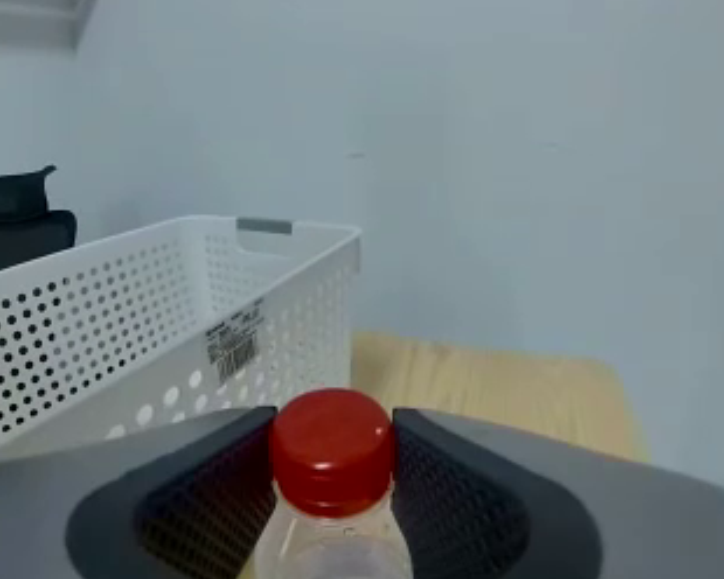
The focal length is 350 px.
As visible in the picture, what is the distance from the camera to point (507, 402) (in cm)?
40.8

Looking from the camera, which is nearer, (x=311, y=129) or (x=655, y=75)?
(x=655, y=75)

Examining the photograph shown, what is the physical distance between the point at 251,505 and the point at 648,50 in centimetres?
87.8

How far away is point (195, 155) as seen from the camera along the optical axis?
96.2 centimetres

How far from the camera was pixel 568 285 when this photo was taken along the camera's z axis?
0.727 meters

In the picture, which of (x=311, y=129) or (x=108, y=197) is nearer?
(x=311, y=129)

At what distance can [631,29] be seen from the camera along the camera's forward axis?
1.601ft

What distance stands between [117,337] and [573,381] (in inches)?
21.40

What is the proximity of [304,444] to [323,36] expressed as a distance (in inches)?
34.82

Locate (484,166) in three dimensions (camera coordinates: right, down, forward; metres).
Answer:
(0.263, -0.253, 0.701)

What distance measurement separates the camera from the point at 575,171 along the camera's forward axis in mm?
638

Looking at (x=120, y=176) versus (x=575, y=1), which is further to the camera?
(x=120, y=176)

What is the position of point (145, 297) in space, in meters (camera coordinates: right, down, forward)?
(-0.249, 0.015, 0.373)

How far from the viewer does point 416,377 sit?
46.6 centimetres

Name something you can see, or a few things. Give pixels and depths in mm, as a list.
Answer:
- red cap (332,451): 98 mm

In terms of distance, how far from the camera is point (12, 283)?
237 millimetres

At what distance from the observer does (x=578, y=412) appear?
1.240ft

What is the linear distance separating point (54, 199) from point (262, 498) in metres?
1.678
